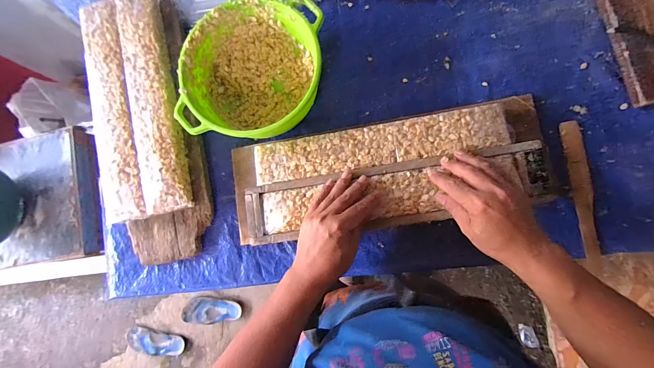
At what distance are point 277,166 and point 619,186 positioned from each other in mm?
496

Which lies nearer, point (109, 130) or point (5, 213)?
point (109, 130)

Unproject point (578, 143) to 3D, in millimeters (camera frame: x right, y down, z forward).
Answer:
(371, -59, 445)

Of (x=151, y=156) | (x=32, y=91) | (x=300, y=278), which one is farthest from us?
(x=32, y=91)

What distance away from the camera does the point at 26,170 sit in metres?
0.69

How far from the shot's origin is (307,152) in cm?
45.6

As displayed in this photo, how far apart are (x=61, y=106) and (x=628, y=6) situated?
4.815 feet

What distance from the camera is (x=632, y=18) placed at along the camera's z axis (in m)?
0.44

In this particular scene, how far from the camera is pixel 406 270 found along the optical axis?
1.532ft

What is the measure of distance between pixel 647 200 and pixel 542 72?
0.23m

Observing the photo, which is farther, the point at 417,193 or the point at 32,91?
the point at 32,91

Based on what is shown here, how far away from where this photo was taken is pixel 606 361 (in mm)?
300

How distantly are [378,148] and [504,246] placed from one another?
20.3 centimetres

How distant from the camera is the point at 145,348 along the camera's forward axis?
4.478ft

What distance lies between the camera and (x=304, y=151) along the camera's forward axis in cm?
45.7

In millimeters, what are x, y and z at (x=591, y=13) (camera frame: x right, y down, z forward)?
(407, -262, 466)

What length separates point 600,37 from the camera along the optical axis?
456mm

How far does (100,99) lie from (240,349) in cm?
44.2

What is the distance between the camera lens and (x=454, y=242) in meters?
0.46

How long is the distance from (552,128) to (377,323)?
389mm

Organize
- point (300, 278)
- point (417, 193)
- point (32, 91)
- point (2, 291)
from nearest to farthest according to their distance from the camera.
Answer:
point (300, 278), point (417, 193), point (32, 91), point (2, 291)

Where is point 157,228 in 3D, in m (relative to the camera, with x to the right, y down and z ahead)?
(-0.282, 0.074, 0.502)
